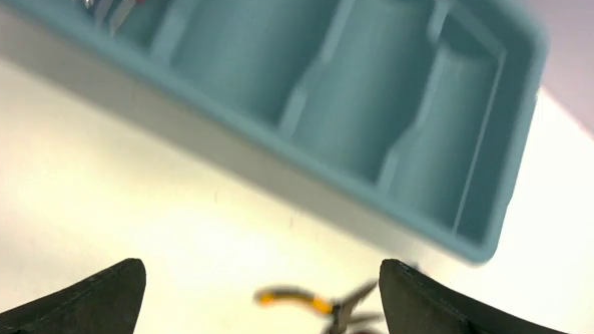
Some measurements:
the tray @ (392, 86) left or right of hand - right
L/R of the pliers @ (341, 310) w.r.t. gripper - right
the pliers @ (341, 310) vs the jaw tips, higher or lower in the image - lower
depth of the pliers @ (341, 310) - 16.4 inches
